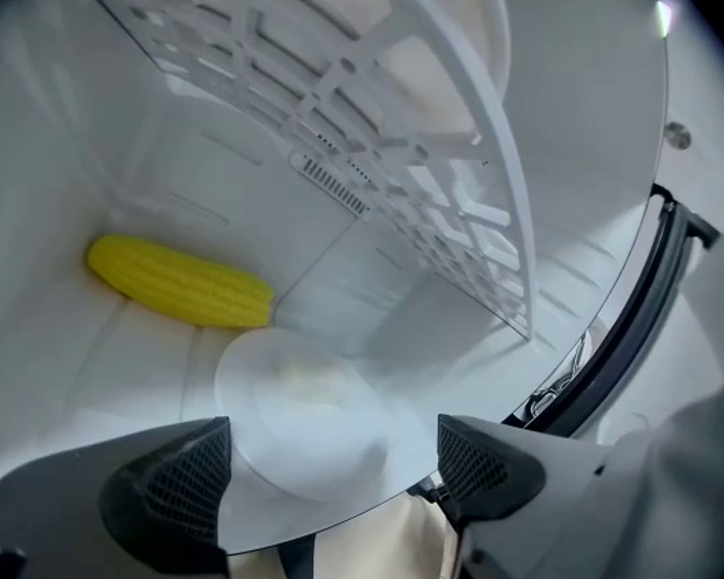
Question: Which is the more distant of pixel (257, 141) and the white slotted shelf @ (416, 169)? Format: JSON
Answer: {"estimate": "pixel (257, 141)"}

Question: Need depth of the white plate @ (308, 422) from the camera. [cm] Format: JSON
Answer: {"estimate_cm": 12.6}

Question: Quick one: depth of the yellow corn cob @ (179, 281) (cm)? Format: JSON
Answer: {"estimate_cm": 11.5}

Question: Which one's further back, pixel (251, 303) or pixel (397, 158)? Format: JSON
Answer: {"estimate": "pixel (251, 303)"}

Question: What's the 3D distance the white plate @ (308, 422) to pixel (257, 141) (cm)? Format: JSON
Answer: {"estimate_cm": 22.5}

Question: How far is the white slotted shelf @ (416, 169) away from the yellow corn cob @ (179, 281) (cm)? Format: JSON
Answer: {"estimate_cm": 16.0}

Question: Find the depth of pixel (455, 238). [cm] Format: JSON
Answer: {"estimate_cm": 12.3}

Question: How far away from the viewer does pixel (323, 240) sit (cm)? Format: JSON
Answer: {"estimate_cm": 21.0}

